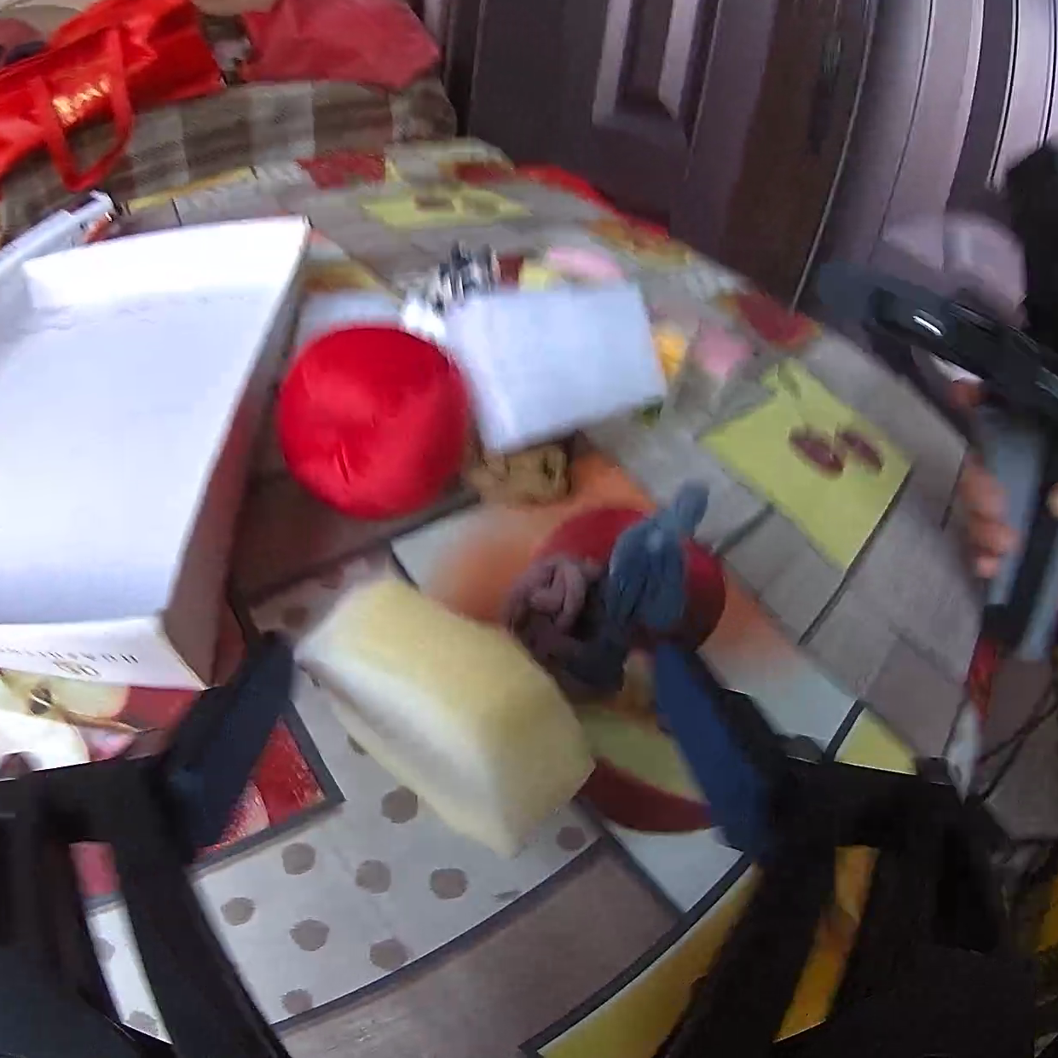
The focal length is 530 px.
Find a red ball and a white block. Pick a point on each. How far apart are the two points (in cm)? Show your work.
Red ball: pixel (367, 419), depth ≈ 15.2 cm
White block: pixel (557, 358), depth ≈ 17.1 cm
Difference across the image ≈ 6.4 cm
Depth difference = 17.1 − 15.2 = 1.9 cm
Distance = √(difference across the image² + depth difference²) = √(6.4² + 1.9²) = 6.7 cm
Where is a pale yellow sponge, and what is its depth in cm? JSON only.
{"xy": [454, 716], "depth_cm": 8.8}
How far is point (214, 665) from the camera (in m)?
0.140
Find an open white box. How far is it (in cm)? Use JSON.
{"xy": [54, 445], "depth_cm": 19.0}
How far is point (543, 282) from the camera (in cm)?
25.1
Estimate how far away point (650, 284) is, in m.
0.369
